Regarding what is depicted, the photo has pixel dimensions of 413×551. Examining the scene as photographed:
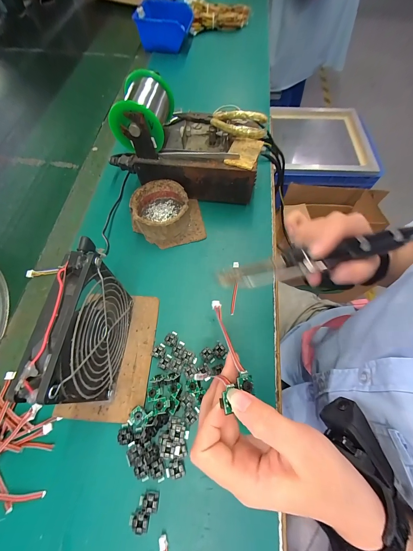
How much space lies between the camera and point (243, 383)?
0.169 metres

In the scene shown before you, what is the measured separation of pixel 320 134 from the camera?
3.401 ft

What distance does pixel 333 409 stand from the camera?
0.212 metres

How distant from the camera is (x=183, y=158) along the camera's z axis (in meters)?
0.328

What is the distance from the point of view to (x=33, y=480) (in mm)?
230

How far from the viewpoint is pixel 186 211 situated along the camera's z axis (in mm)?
329

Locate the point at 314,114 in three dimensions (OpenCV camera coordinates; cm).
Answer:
(51.8, -77.0, 109.0)

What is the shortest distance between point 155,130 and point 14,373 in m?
0.343

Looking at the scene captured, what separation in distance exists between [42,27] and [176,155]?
1077 millimetres

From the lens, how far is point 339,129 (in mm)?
1046

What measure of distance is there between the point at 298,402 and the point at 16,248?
0.510 metres

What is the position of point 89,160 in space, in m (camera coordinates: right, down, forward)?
(-0.218, -0.214, 0.425)

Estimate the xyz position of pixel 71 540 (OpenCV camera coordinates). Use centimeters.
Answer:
(-12.6, 24.7, 21.3)

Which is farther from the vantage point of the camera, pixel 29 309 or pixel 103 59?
pixel 103 59

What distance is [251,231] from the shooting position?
446 millimetres

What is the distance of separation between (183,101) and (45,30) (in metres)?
0.545

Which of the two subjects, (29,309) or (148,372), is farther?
(29,309)

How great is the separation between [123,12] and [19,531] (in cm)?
122.4

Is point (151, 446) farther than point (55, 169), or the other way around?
point (55, 169)

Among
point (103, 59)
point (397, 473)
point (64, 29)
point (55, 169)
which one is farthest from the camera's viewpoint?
point (64, 29)

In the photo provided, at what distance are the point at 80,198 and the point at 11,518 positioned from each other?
0.403 metres

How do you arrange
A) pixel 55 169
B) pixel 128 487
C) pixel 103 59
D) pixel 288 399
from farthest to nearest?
1. pixel 103 59
2. pixel 55 169
3. pixel 288 399
4. pixel 128 487

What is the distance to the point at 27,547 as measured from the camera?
21.0cm
